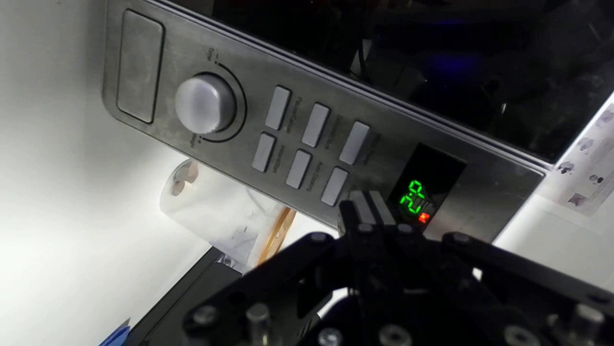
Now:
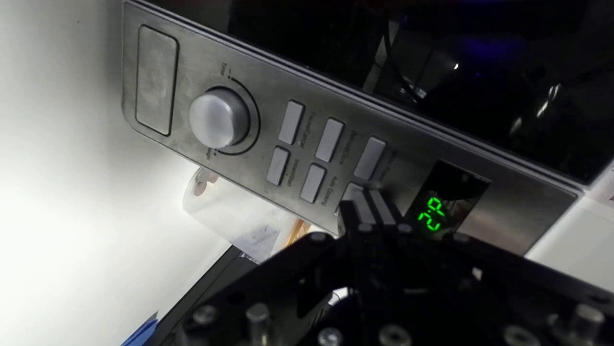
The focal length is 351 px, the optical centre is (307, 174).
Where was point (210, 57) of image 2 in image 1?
[197, 43]
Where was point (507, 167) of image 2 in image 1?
[483, 149]
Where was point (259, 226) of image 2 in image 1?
[239, 227]
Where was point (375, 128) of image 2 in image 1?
[360, 112]
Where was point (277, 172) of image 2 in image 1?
[263, 159]
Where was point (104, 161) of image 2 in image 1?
[81, 151]
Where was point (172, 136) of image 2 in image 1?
[155, 124]
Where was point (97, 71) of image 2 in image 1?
[78, 56]
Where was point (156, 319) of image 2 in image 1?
[128, 326]
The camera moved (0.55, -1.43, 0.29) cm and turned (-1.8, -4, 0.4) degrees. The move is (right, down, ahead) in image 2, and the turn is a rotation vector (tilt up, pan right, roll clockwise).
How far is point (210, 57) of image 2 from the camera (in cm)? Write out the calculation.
In image 1: (197, 43)
Lens distortion: small
With the camera's turn undone = (197, 43) rotated by (1.8, 4, -0.4) degrees = (221, 34)
Disparity in y = 34 − 57 = -23 px
Pixels from centre = 34 − 174 = -140 px
Depth = (focal length × move down − pixels from centre × move ahead) ÷ disparity = (351 × (-1.43) − (-140) × 0.29) ÷ (-23) = (-501.93 − (-40.6)) ÷ (-23) = -461.33 ÷ (-23) = 20.1 cm
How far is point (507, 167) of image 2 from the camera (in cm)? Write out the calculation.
In image 1: (483, 149)
Lens distortion: small
With the camera's turn undone = (483, 149) rotated by (1.8, 4, -0.4) degrees = (515, 135)
Disparity in y = 135 − 167 = -32 px
Pixels from centre = 135 − 174 = -39 px
Depth = (focal length × move down − pixels from centre × move ahead) ÷ disparity = (351 × (-1.43) − (-39) × 0.29) ÷ (-32) = (-501.93 − (-11.31)) ÷ (-32) = -490.62 ÷ (-32) = 15.3 cm
